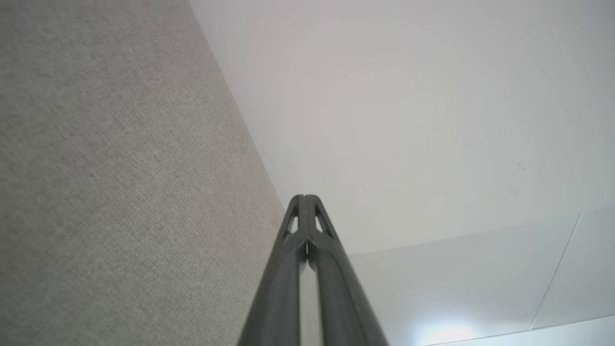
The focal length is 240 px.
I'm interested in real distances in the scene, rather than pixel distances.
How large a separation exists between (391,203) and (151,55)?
0.703 metres

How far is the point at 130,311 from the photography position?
151mm

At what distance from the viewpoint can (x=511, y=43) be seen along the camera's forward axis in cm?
46.8

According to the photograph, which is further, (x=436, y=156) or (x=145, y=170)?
(x=436, y=156)

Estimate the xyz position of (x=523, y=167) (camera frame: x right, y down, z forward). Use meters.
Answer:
(0.594, 0.013, 0.628)

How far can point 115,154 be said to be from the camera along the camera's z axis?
16.5cm

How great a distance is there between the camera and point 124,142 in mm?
174

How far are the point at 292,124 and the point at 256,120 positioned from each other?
93 mm

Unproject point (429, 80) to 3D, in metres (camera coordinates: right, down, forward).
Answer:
(0.277, -0.187, 0.533)

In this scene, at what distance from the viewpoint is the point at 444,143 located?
2.011 ft

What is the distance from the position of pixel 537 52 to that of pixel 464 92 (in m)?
0.154

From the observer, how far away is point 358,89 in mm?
556

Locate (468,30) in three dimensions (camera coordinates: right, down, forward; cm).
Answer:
(32.7, -26.8, 46.7)

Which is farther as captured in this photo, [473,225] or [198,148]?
[473,225]

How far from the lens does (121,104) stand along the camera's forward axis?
0.589 feet

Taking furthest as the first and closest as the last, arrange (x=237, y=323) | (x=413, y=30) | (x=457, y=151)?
(x=457, y=151) → (x=413, y=30) → (x=237, y=323)

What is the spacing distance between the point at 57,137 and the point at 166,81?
12.0 centimetres

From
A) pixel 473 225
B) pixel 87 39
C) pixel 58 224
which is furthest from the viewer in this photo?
pixel 473 225

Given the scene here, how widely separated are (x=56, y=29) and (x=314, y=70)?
453 millimetres

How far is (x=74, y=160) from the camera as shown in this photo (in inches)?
5.48

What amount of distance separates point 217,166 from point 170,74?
10.9 cm

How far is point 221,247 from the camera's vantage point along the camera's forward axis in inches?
9.73
